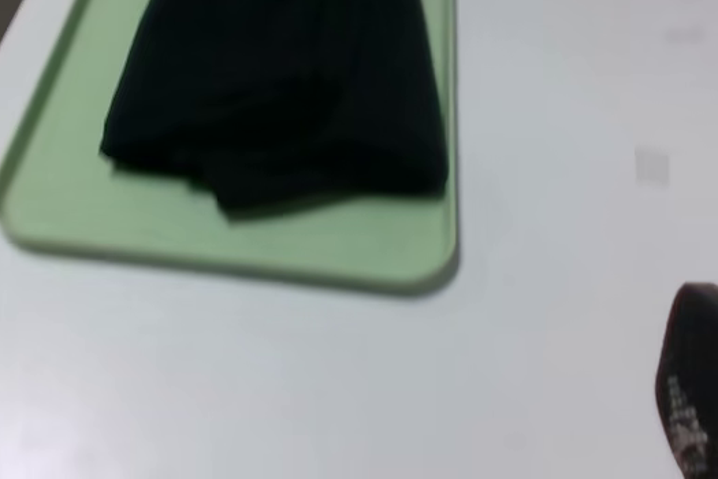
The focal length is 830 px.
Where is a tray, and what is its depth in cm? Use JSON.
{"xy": [59, 199], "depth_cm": 48.1}
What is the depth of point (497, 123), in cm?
53.1
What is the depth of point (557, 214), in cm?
48.7
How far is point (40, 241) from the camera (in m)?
0.456
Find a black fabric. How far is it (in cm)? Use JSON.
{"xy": [278, 81], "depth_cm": 45.8}
